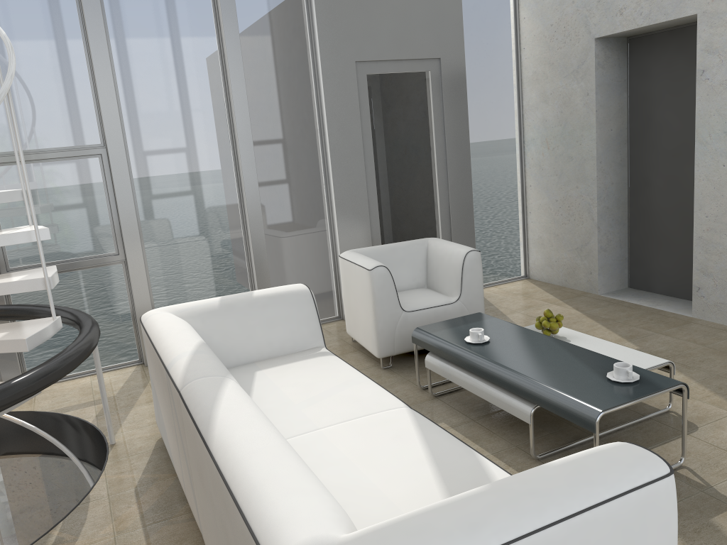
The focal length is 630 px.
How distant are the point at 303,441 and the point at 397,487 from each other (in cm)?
51

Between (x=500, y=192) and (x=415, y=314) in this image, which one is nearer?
(x=415, y=314)

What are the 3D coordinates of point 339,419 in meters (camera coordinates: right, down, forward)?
(-0.10, 0.60, 2.58)

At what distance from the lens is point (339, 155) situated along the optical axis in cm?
507

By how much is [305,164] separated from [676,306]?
10.2ft

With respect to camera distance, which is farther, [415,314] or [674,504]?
[415,314]

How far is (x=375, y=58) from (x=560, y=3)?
1632 millimetres

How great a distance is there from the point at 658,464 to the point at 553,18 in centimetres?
474

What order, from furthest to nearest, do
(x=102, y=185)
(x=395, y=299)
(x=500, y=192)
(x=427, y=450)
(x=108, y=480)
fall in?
(x=500, y=192), (x=102, y=185), (x=395, y=299), (x=108, y=480), (x=427, y=450)

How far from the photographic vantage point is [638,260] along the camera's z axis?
17.7 ft

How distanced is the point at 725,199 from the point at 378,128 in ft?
8.55

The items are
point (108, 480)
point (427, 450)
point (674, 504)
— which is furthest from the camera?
point (108, 480)

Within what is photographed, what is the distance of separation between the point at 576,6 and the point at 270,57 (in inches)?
98.5

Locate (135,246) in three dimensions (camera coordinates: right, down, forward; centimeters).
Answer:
(-163, -19, 450)

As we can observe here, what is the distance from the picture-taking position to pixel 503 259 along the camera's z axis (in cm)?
608

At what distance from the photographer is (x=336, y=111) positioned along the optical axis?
5.00 m

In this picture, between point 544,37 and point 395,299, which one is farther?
point 544,37

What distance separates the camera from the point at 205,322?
3328mm

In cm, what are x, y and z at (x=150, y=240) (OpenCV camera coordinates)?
(-157, -23, 465)

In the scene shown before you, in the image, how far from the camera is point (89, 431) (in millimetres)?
3772

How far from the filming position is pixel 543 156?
18.8ft

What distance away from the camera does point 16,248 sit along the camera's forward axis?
4.29 metres

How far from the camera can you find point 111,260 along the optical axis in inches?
178
